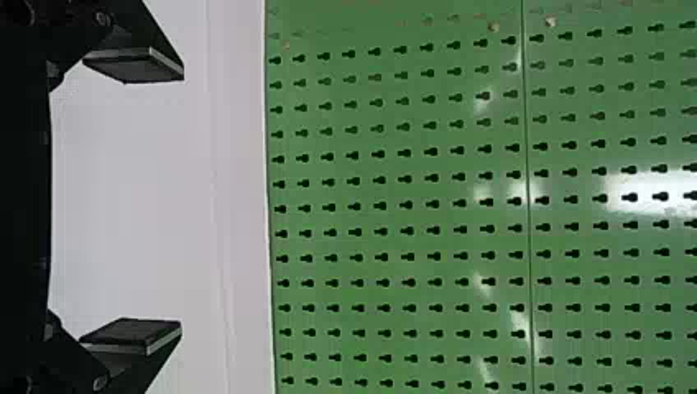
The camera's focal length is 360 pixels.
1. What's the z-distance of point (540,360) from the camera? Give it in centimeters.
roughly 65.5 centimeters
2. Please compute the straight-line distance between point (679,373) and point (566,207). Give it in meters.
roughly 0.350 meters
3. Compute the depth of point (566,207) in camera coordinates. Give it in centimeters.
roughly 64.2 centimeters
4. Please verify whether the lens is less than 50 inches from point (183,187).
yep
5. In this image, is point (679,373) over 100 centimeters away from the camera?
nope
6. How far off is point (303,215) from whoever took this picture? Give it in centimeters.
roughly 70.1 centimeters
